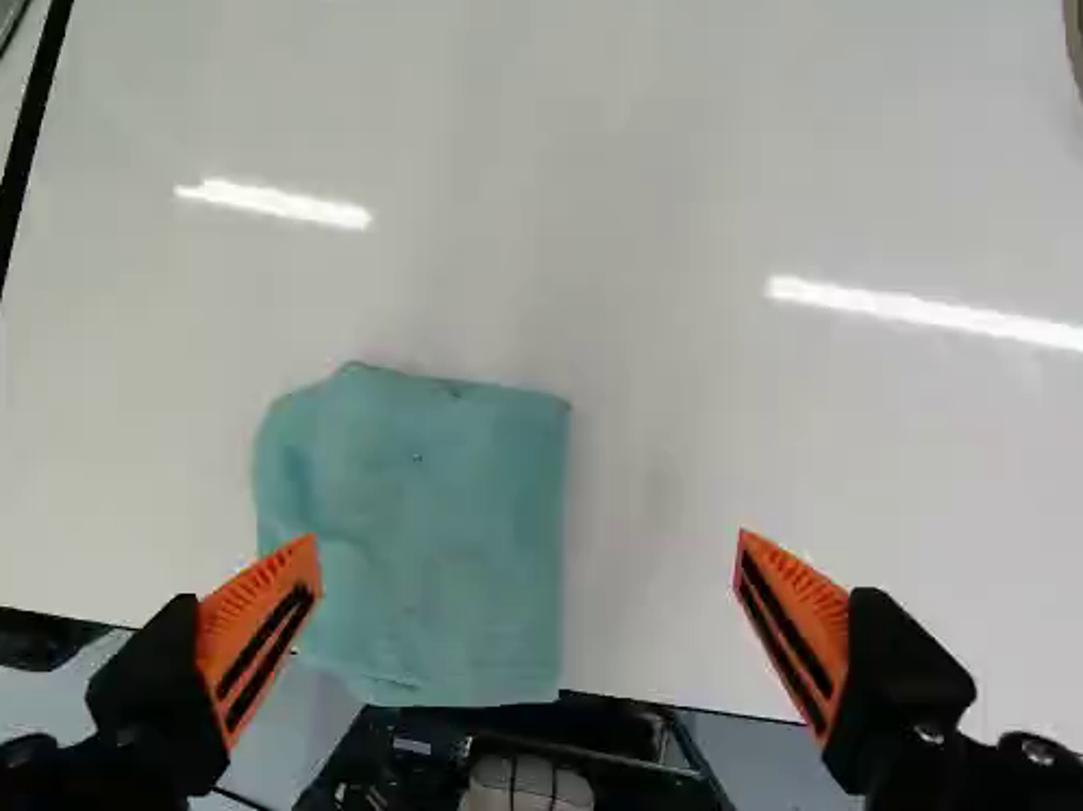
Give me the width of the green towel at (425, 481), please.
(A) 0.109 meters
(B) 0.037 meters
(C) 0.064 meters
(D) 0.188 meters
D

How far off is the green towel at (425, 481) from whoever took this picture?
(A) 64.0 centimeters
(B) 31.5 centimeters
B

